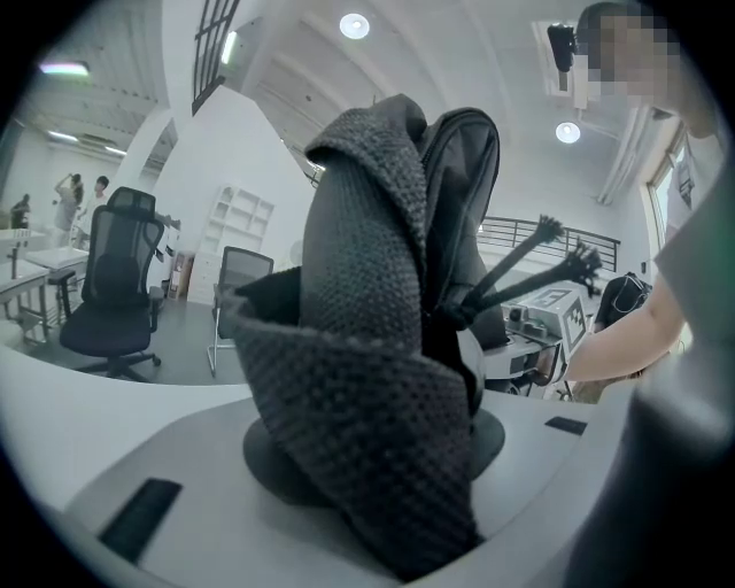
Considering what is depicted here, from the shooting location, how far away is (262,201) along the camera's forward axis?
263.2 centimetres

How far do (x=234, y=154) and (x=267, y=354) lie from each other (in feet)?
12.213

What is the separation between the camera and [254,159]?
7.461 ft

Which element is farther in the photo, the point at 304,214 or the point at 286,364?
the point at 304,214

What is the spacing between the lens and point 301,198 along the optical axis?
3.199 metres

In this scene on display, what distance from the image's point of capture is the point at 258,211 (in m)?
2.637

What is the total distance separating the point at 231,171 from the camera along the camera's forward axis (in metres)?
2.069

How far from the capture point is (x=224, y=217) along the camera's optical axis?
2.216 meters

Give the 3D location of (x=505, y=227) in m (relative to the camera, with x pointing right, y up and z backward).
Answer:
(3.659, 1.732, -3.724)

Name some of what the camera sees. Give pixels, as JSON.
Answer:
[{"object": "padded strap", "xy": [368, 380]}]

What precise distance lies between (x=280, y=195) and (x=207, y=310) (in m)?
2.389

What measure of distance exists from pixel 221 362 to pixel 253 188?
9.287ft

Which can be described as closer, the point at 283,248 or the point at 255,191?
the point at 255,191

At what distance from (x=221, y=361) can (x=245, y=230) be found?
2.317 metres

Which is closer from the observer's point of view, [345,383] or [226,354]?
[345,383]

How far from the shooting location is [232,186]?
2.158 m

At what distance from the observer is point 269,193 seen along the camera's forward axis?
8.801ft

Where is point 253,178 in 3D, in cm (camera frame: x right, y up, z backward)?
(-200.7, 201.2, -238.0)
